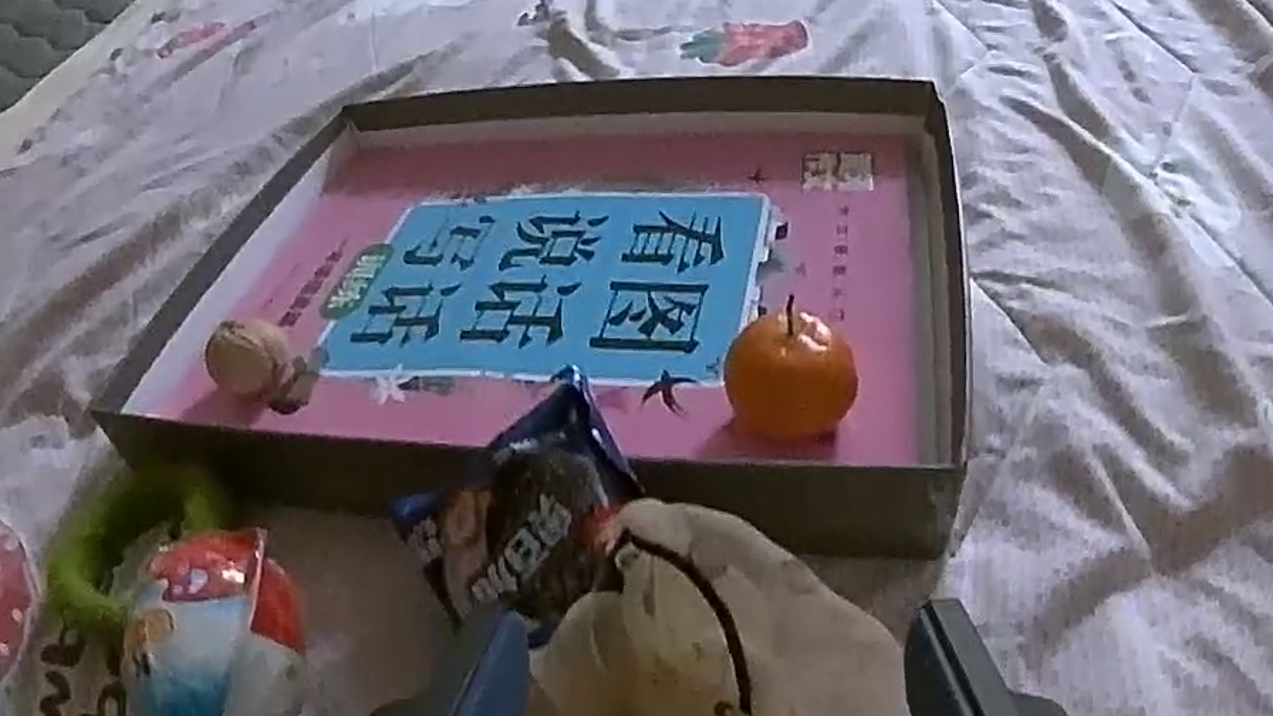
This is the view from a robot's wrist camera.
Would light from a torch held at the orange at pixel x=790, y=374 have to travel right or left across the picture to reach the dark snack packet at pixel x=522, y=529? Answer: left
If the dark snack packet at pixel x=522, y=529 started tipping sideways toward the orange at pixel x=790, y=374, which side of the dark snack packet at pixel x=522, y=529, left or right as the camera sees it, would need a brace? Answer: right
Scanning the photo from top to bottom, which of the dark snack packet at pixel x=522, y=529 or the orange at pixel x=790, y=374 would you reach last? Answer: the dark snack packet
